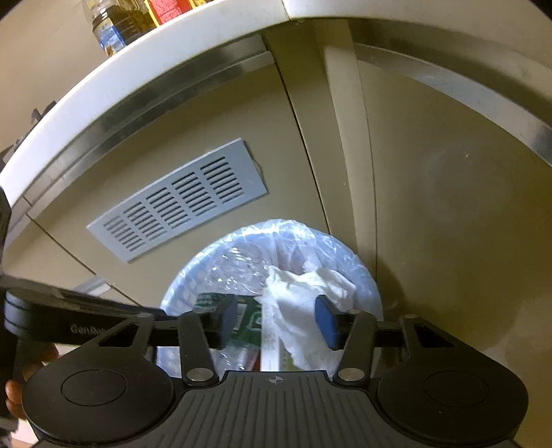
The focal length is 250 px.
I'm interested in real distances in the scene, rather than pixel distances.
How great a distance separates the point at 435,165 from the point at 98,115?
0.261 meters

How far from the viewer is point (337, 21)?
13.7 cm

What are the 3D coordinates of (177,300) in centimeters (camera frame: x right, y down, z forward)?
(-11.8, 7.7, 29.5)

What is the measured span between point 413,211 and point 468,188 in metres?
0.080

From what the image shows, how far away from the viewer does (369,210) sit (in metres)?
0.298

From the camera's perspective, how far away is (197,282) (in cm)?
31.3

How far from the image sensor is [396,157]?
0.174 meters

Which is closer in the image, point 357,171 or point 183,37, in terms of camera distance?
point 183,37

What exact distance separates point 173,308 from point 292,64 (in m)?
0.298

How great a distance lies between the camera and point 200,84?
7.81 inches

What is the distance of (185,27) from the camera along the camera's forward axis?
142 millimetres

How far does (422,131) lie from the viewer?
12.6 cm

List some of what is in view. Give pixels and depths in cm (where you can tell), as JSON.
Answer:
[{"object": "crumpled white tissue", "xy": [293, 303]}, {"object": "grey vent grille", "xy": [179, 203], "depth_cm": 28.7}, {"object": "green label", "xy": [247, 310]}, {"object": "round bin", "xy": [179, 286], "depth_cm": 29.9}]

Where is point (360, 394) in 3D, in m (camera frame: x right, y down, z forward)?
(0.020, 0.036, 0.049)

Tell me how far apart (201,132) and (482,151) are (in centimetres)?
23.4

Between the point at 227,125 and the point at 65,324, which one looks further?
the point at 227,125

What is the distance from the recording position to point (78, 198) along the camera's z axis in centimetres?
23.7

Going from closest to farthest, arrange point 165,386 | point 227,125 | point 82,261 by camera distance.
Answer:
point 165,386, point 227,125, point 82,261
